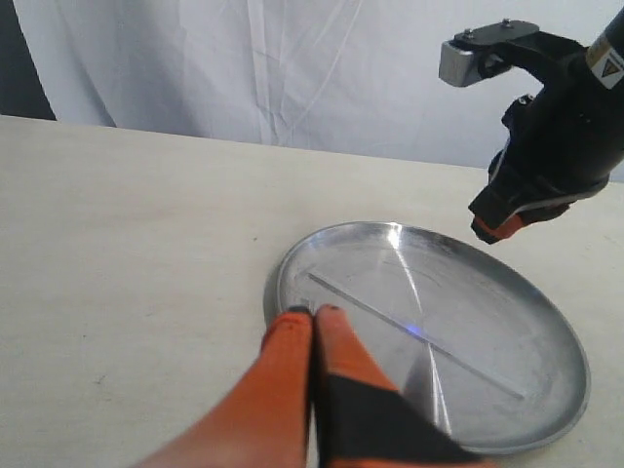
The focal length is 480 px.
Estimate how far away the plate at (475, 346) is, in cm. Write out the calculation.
Real size ≈ 25.5 cm
Opposite edges: (316, 233), (576, 421)
Size in pixels = √((576 − 316)² + (421 − 233)²) = 321 px
Depth = focal length × real size / size in pixels = 480 × 25.5 / 321 = 38.1 cm
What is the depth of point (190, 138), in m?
0.665
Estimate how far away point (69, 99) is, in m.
0.783
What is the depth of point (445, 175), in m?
0.718
